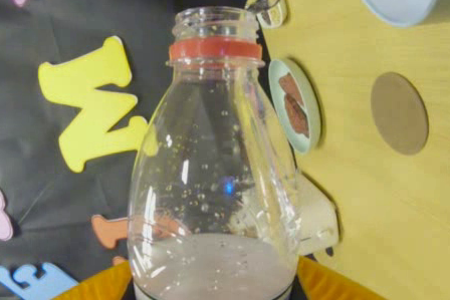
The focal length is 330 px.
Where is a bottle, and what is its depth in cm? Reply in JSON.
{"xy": [214, 219], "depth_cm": 9.3}
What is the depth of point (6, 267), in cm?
103.9
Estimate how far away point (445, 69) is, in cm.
21.9
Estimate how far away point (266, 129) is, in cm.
10.3
